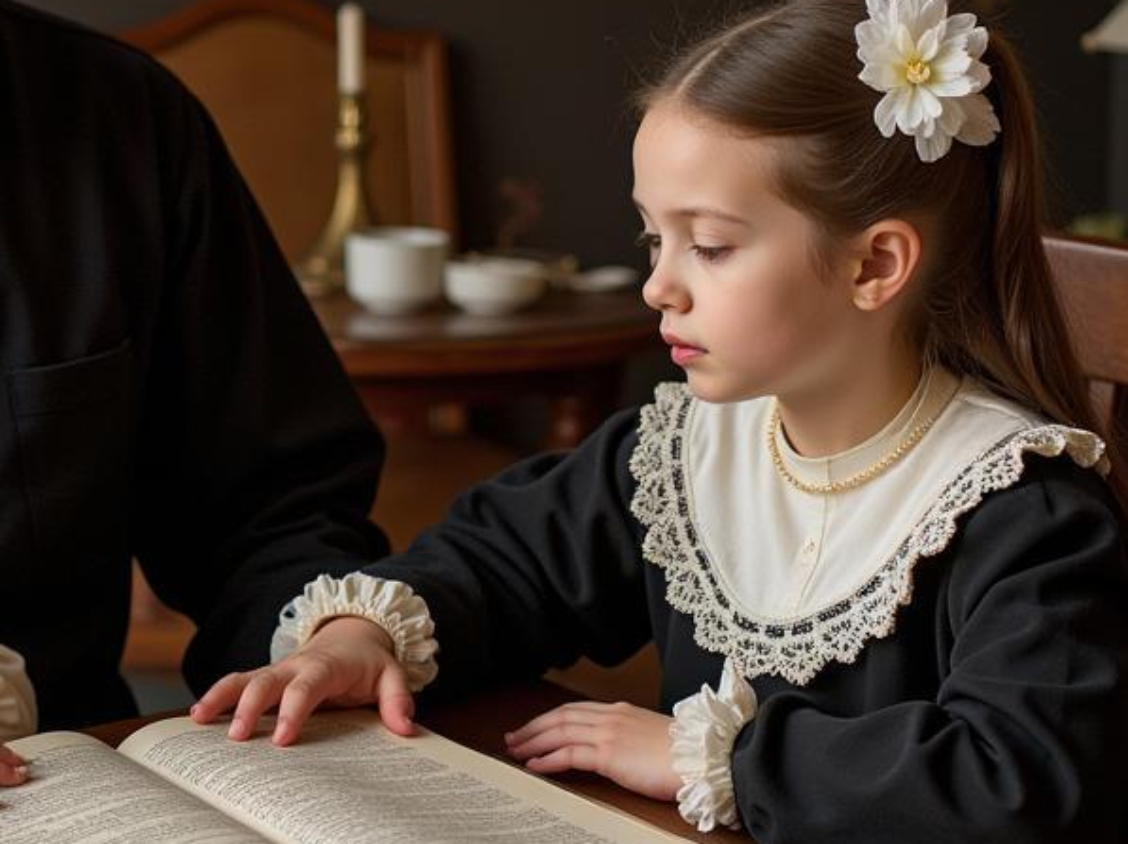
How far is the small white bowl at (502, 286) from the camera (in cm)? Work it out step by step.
Endpoints: (444, 285), (546, 290)
True size ≈ 15.2 cm
Apparent size = √((546 − 444)² + (290 − 285)²) = 102 px
Focal length ≈ 2400 px
Distance = focal length × true size ÷ apparent size = 2400 × 15.2 ÷ 102 = 357.6 cm
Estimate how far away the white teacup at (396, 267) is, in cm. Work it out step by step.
Endpoints: (343, 272), (444, 272)
True size ≈ 15.1 cm
Apparent size = 444 − 343 = 101 px
Distance = focal length × true size ÷ apparent size = 2400 × 15.1 ÷ 101 = 358.8 cm
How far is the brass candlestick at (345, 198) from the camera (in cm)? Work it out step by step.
Endpoints: (362, 97), (316, 297)
True size ≈ 32.7 cm
Apparent size = √((362 − 316)² + (297 − 97)²) = 205 px
Distance = focal length × true size ÷ apparent size = 2400 × 32.7 ÷ 205 = 382.8 cm
